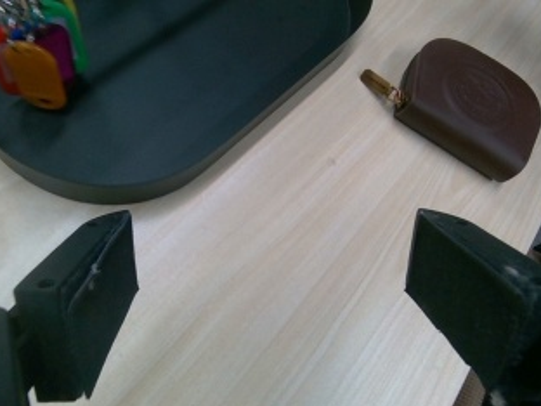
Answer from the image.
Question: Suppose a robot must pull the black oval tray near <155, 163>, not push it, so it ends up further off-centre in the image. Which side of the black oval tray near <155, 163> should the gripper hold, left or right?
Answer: Left

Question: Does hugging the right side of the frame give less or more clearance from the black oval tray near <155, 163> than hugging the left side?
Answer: More

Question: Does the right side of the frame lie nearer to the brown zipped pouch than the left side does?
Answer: Yes

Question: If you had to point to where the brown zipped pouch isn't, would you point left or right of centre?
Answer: Left

